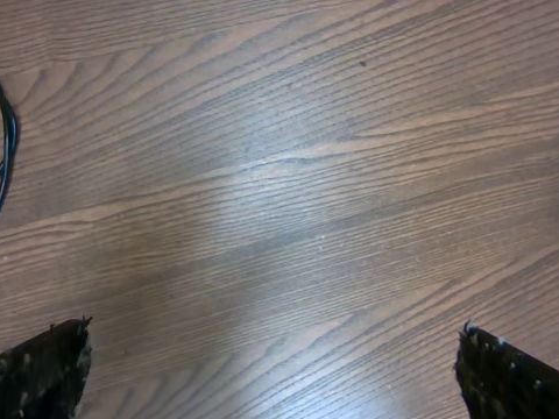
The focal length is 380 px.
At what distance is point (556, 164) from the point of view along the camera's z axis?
15.44 inches

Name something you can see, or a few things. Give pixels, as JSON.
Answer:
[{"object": "cables", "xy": [8, 128]}]

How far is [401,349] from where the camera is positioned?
37.0cm

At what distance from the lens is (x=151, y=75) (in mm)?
329

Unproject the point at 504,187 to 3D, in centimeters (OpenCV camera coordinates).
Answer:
(22.9, -2.2, 38.4)

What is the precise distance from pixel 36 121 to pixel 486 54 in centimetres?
42.5

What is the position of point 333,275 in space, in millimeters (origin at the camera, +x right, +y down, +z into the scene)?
(51, 62, 358)

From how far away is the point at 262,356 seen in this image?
34.9 cm

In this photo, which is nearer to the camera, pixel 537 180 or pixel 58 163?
pixel 58 163

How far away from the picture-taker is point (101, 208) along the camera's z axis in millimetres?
325

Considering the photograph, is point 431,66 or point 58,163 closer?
point 58,163

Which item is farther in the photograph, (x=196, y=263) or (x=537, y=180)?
(x=537, y=180)

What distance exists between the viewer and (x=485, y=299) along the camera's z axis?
1.257 ft

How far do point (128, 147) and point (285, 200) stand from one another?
146mm

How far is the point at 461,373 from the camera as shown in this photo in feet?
0.31

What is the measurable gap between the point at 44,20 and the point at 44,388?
1.123 feet

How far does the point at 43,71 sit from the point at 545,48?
0.48m

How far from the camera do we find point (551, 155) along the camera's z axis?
15.40 inches
